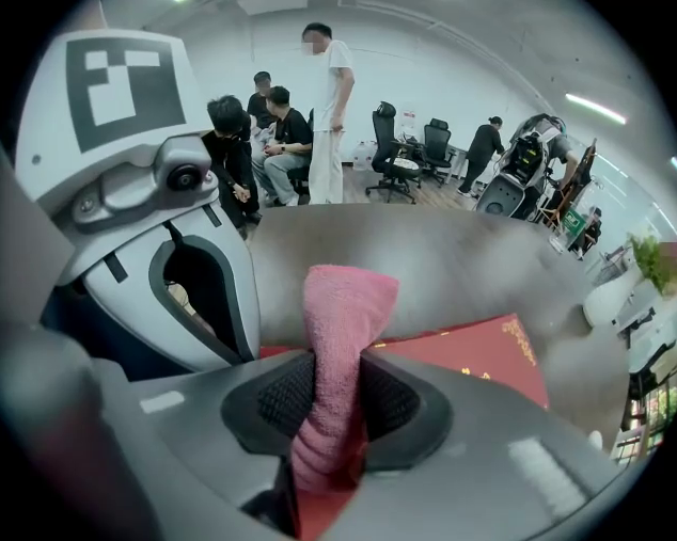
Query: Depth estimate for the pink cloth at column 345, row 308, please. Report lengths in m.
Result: Approximately 0.105m
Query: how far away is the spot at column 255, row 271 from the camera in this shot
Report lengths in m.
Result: Approximately 0.214m
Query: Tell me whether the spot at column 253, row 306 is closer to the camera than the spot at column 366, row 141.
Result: Yes
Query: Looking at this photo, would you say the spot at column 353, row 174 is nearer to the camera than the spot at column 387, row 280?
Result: No
